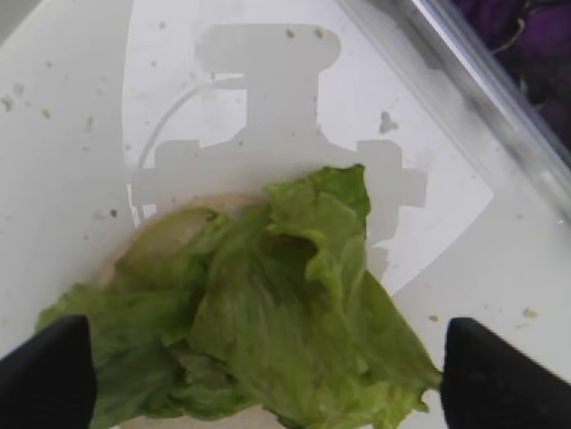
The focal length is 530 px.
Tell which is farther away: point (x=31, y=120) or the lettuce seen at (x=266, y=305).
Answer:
point (x=31, y=120)
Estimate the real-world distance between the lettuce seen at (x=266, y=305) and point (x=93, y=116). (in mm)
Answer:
Straight line: 79 mm.
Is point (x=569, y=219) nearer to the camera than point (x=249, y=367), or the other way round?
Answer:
point (x=249, y=367)
